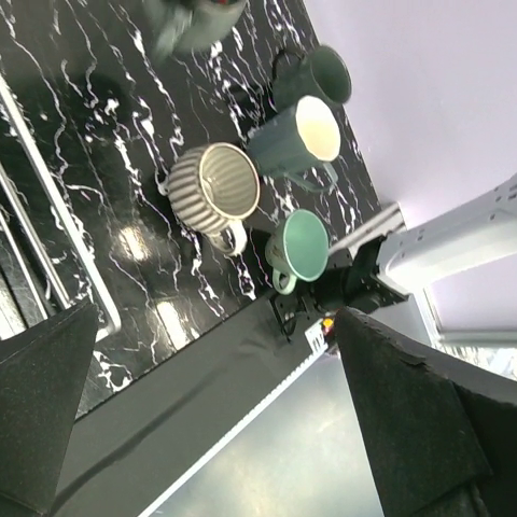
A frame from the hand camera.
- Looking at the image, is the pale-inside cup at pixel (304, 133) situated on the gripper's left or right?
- Right, as far as I can tell.
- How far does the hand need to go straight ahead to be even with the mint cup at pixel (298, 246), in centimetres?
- 31.3cm along the approach axis.
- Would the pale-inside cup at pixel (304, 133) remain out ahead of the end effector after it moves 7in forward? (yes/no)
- Yes.
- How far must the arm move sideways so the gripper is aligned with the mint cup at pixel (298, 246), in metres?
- 0.107m right, more or less.
